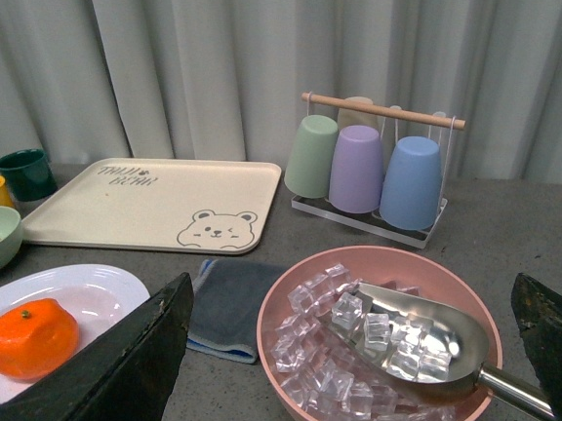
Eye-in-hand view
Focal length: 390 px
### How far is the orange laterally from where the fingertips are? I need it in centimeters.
About 27.0 centimetres left, I think.

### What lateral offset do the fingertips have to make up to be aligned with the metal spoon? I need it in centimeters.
My estimate is 10.9 centimetres right.

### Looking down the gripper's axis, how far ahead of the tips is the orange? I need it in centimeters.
17.5 centimetres in the pointing direction.

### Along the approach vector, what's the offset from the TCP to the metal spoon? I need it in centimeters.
14.3 centimetres more.

